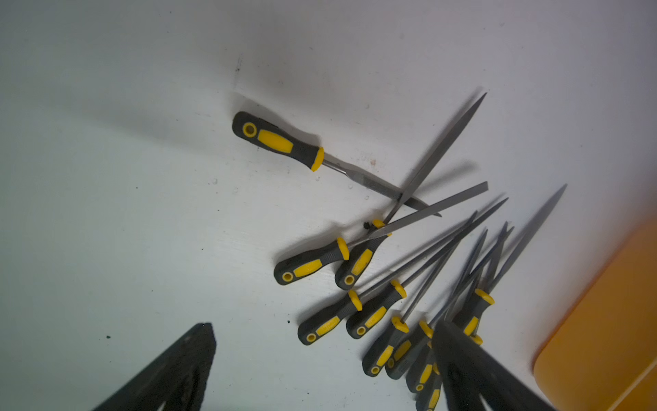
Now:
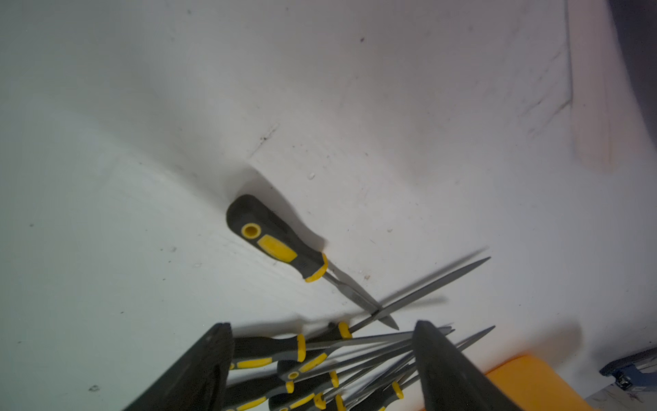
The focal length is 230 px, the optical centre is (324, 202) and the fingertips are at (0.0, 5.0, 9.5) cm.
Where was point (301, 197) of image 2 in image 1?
[281, 104]
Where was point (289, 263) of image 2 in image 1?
[290, 155]
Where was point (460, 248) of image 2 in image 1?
[448, 100]
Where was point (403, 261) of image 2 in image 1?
[398, 133]
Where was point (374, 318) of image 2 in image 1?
[400, 203]
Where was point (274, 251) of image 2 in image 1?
[273, 144]
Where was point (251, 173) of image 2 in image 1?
[240, 98]
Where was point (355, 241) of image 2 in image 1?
[343, 128]
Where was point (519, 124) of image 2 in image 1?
out of view
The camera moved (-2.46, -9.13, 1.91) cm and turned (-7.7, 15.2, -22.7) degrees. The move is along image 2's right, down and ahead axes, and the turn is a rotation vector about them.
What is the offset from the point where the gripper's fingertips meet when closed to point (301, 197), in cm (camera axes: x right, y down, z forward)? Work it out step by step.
Same point in image 1: (281, 104)
Lens distortion: small
With the camera's turn undone = (281, 104) rotated by (7.7, -15.2, 22.7) degrees = (265, 34)
Shift in y = 34 − 197 = -163 px
Pixels from centre = 34 − 202 = -168 px
Depth = (focal length × move down − pixels from centre × move ahead) ÷ shift = (230 × (-9.13) − (-168) × 1.91) ÷ (-163) = (-2099.9 − (-320.88)) ÷ (-163) = -1779.02 ÷ (-163) = 10.9 cm
Right of the camera = (x − centre x) × depth ÷ focal length = (301 − 324) × 10.9 ÷ 230 = -1.1 cm
Down from the camera = (y − centre y) × depth ÷ focal length = (197 − 202) × 10.9 ÷ 230 = -0.2 cm
From the fingertips = (right, down, depth) − fingertips = (-1.1, -0.2, 10.9) − (0.0, 5.0, 9.5) = (-1.1, -5.2, 1.4) cm
Would the fingertips close on that exact spot? no
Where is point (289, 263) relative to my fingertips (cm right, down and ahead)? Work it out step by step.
Same point in image 1: (290, 155)
Lens distortion: small
With the camera's turn undone = (290, 155) rotated by (7.7, -15.2, 22.7) degrees = (253, 94)
Shift in y = 94 − 263 = -169 px
Pixels from centre = 94 − 202 = -108 px
Depth = (focal length × move down − pixels from centre × move ahead) ÷ shift = (230 × (-9.13) − (-108) × 1.91) ÷ (-169) = (-2099.9 − (-206.28)) ÷ (-169) = -1893.62 ÷ (-169) = 11.2 cm
Right of the camera ≈ -1.7 cm
Down from the camera ≈ 2.8 cm
From the fingertips = (right, down, depth) − fingertips = (-1.7, 2.8, 11.2) − (0.0, 5.0, 9.5) = (-1.7, -2.2, 1.7) cm
Would the fingertips close on that exact spot? no
